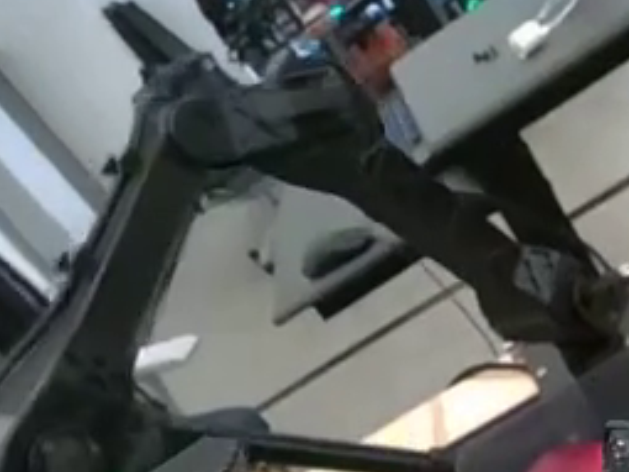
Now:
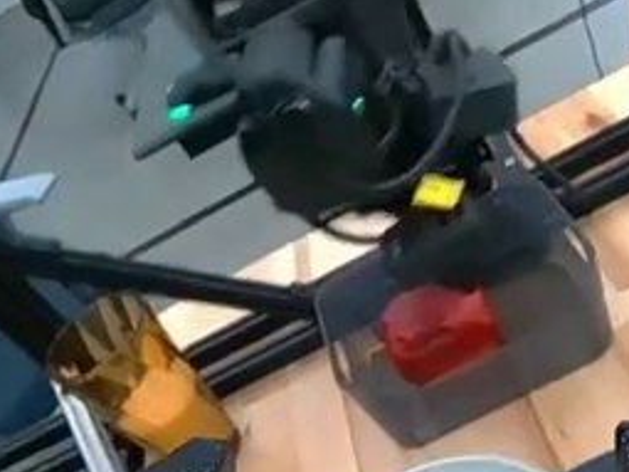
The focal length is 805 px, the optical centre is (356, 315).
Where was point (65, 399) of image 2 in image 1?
out of view
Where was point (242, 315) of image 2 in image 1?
out of view
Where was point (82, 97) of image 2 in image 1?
[218, 256]
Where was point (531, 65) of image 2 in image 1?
out of view
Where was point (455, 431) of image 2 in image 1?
out of view
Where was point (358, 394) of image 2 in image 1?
out of view
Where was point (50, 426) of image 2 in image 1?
out of view
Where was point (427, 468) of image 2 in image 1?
out of view
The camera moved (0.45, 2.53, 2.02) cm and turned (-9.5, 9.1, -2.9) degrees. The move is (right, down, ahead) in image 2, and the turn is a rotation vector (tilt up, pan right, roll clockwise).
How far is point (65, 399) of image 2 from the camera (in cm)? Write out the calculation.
Same point in image 1: out of view, so can't triangulate
Estimated depth ≈ 67.8 cm
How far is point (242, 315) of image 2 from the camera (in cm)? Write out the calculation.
Same point in image 1: out of view, so can't triangulate
Estimated depth ≈ 79.0 cm
